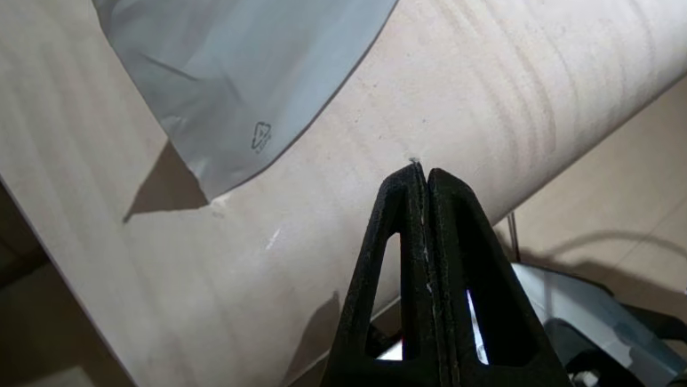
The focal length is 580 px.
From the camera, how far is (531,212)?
107.1 cm

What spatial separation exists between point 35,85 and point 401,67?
0.410ft

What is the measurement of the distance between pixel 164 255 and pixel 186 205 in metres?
0.017

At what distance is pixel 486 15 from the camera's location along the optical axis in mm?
237

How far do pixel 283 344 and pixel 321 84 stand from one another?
0.090 metres

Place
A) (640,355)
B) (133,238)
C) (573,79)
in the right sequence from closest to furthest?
(133,238) < (573,79) < (640,355)

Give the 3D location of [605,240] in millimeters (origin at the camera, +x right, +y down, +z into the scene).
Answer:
(497, 90, 1070)

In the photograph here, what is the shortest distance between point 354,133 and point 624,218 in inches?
40.96

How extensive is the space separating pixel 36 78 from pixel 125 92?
0.028 meters

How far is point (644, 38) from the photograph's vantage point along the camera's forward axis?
0.252 metres

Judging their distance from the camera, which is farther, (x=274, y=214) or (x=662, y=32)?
(x=662, y=32)

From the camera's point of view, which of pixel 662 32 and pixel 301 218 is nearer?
pixel 301 218

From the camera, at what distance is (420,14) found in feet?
0.758

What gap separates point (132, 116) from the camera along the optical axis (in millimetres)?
194

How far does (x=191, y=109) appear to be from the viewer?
7.37 inches

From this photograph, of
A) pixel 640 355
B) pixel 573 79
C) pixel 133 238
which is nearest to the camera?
pixel 133 238

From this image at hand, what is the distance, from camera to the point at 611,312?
0.750 metres

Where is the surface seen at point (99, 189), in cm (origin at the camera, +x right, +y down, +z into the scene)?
(-7.5, -0.1, 18.3)

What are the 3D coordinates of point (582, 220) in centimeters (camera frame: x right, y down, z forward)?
(45.5, 5.1, 107.9)

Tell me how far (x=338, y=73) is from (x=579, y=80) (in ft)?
0.336

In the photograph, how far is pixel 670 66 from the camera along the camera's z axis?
262mm

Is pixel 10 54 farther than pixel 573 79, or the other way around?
pixel 573 79

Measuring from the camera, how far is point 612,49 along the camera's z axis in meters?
0.245
